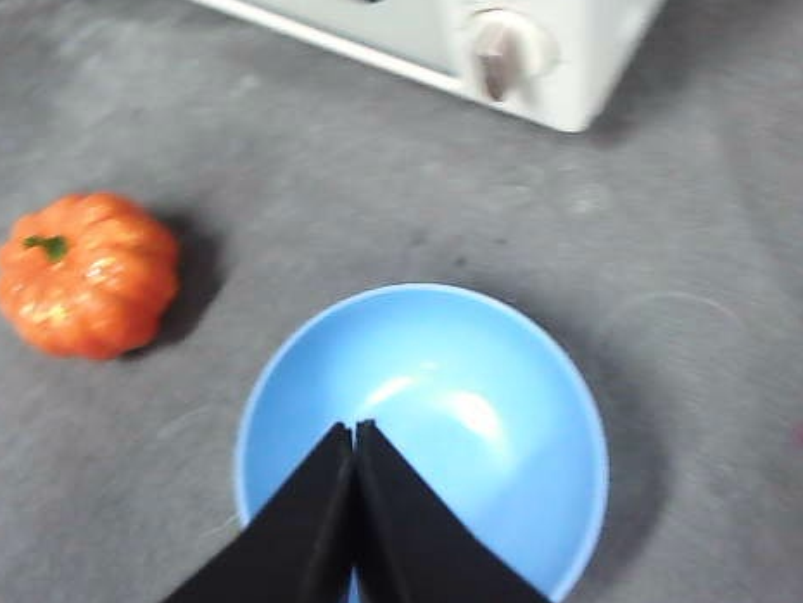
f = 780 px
Input: Say the depth of the blue bowl at pixel (420, 446).
a) 105.4 cm
b) 59.6 cm
c) 33.7 cm
Output: c) 33.7 cm
Input: Checking alignment with the blue bowl at pixel (420, 446): does the arm go left or right?
a) left
b) right
Output: b) right
